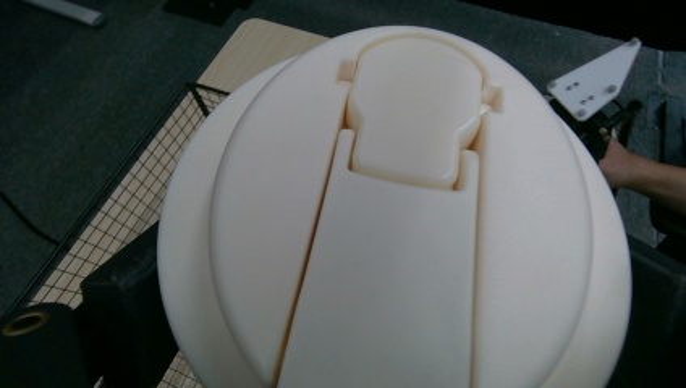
**9cm: is the surface at <452, 178> farther than that from the camera? (Y/N)**
N.

**10cm: is the surface at <518, 84> farther than that from the camera? (Y/N)**
N.

**110cm: is the surface at <670, 214> farther than that from the camera? (Y/N)**
N.

**9cm: is the cream lid at <405, 225> farther than that from the camera? (Y/N)**
N.

**10cm: is the surface at <565, 215> farther than that from the camera? (Y/N)**
N.

**200cm: is the surface at <36, 194> farther than that from the camera? (Y/N)**
N.

**So how far away from us is the surface at <562, 91> in this picture?**
About 35cm.

**Estimate the true distance between the surface at <565, 215> and the cream lid at <405, 225>.**
About 3cm.

